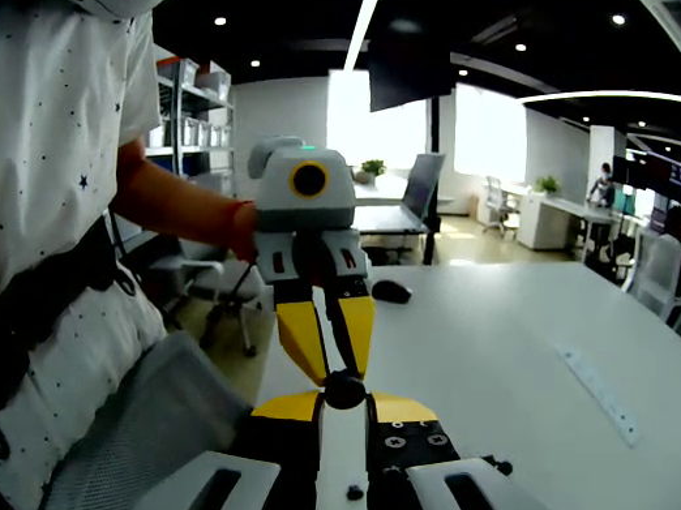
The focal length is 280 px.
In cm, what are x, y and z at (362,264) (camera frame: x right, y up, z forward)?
(1.6, -0.7, 20.3)

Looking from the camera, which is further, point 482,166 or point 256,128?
point 482,166

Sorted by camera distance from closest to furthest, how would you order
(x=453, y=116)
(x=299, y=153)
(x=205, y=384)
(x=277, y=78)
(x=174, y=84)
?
(x=299, y=153)
(x=205, y=384)
(x=174, y=84)
(x=277, y=78)
(x=453, y=116)

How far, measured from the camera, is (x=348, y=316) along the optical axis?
17.0 centimetres

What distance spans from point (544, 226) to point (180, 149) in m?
4.21

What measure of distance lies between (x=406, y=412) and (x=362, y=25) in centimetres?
322.1

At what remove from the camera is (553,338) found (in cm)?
45.7

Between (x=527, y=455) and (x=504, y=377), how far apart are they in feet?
0.54

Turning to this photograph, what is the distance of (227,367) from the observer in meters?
1.34

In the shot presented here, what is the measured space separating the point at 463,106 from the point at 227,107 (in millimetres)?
3681

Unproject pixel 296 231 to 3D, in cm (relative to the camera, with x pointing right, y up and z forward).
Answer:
(-3.5, 1.9, 21.9)

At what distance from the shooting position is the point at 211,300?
1.31 metres

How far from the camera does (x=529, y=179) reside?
4.22 metres

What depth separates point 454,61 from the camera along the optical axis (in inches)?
125.39

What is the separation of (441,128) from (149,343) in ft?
15.56

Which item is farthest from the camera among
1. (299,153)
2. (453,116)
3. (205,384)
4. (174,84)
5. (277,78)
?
(453,116)

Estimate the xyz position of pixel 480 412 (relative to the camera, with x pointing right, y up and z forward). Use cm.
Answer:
(20.7, -23.0, 32.1)

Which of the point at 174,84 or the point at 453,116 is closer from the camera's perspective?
the point at 174,84

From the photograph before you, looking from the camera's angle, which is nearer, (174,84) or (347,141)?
(174,84)

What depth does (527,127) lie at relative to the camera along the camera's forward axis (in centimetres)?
391.8

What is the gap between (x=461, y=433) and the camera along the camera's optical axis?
0.29m

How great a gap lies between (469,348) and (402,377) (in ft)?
0.51

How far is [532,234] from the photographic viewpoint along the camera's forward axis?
3.14 meters
